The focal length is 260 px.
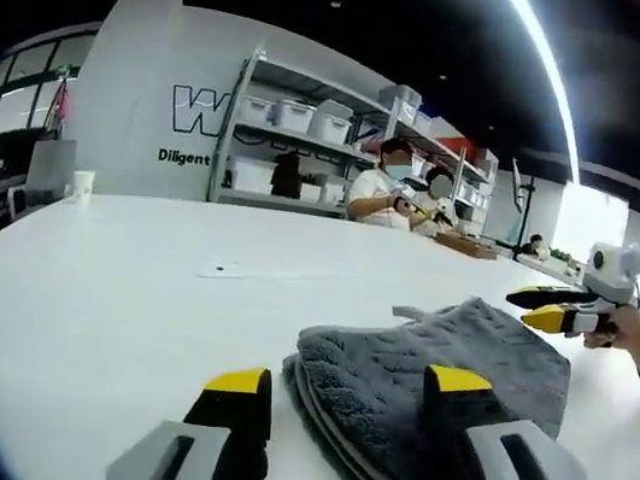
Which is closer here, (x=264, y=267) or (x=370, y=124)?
(x=264, y=267)

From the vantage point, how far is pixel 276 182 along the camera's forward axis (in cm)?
266.8

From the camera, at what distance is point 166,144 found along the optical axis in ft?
7.419

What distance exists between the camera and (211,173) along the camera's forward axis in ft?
8.646

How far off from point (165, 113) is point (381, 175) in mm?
2337

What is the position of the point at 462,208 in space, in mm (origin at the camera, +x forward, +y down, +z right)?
(4356, -659, 2720)

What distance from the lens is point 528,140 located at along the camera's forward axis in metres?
3.345

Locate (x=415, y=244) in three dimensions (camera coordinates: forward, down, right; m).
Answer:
(0.934, 0.013, 0.365)

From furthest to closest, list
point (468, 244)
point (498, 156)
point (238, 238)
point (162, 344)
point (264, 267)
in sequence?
point (498, 156), point (468, 244), point (238, 238), point (264, 267), point (162, 344)

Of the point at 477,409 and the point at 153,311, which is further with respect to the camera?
the point at 153,311

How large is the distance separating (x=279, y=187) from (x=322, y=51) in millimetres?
1986

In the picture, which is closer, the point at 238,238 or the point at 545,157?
the point at 238,238

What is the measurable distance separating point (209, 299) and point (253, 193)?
2.229 meters

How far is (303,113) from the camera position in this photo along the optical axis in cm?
220.8

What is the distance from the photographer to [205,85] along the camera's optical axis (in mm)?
2277

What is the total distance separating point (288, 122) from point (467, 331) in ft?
7.712

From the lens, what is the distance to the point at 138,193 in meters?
2.213

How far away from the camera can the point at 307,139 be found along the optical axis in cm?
227.0

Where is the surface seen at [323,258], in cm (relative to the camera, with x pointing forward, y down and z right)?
(46.1, 3.4, 0.6)

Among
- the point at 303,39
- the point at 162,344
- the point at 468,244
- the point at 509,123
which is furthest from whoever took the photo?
the point at 509,123

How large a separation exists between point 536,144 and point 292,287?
5.395 metres

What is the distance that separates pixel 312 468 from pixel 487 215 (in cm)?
572.1

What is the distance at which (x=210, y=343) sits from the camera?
0.561 ft
